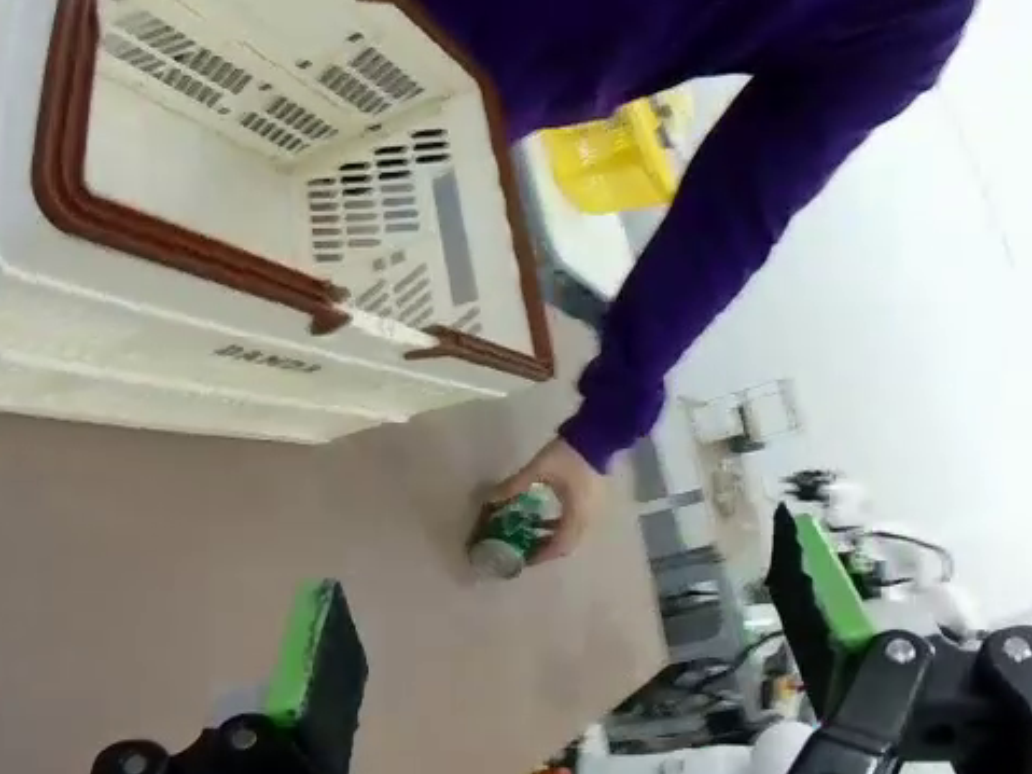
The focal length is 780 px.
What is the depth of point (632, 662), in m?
1.064
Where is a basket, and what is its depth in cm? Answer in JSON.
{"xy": [190, 186], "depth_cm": 53.3}
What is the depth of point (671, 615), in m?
2.902
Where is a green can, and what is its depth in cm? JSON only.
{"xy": [511, 531], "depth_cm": 74.3}
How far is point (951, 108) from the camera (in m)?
3.753
